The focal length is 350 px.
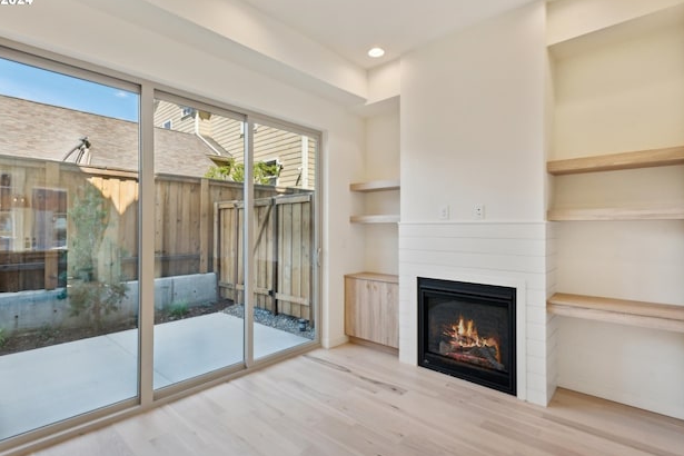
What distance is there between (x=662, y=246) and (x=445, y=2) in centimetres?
248

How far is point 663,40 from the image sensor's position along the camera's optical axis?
262 cm

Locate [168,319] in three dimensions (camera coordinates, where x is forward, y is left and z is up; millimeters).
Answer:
(2843, 1415, -747)

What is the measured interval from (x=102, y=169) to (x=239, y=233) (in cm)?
120

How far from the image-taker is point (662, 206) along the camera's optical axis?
8.53ft

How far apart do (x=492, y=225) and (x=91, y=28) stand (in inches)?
129

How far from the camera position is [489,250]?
9.92 ft

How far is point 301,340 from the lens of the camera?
3.90 metres

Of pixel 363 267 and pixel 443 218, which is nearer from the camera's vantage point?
pixel 443 218

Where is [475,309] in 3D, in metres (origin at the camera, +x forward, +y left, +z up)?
(3.15, -1.19, -0.73)

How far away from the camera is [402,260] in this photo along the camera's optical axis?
3.56 meters

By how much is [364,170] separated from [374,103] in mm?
854

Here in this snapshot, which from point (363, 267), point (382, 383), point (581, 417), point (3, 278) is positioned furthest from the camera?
point (363, 267)

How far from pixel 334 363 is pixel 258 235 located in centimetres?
150

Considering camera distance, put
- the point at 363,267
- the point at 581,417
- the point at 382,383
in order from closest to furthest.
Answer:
the point at 581,417 → the point at 382,383 → the point at 363,267

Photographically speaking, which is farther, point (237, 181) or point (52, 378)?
point (237, 181)

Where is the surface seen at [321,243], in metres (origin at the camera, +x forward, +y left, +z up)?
(3.99, 0.23, -0.17)

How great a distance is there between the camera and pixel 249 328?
333 cm

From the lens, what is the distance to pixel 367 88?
3.95 metres

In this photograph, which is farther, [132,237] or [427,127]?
[427,127]

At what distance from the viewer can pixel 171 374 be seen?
2.86m

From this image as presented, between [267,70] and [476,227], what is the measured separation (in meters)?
2.36

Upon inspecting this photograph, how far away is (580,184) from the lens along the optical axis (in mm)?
2952
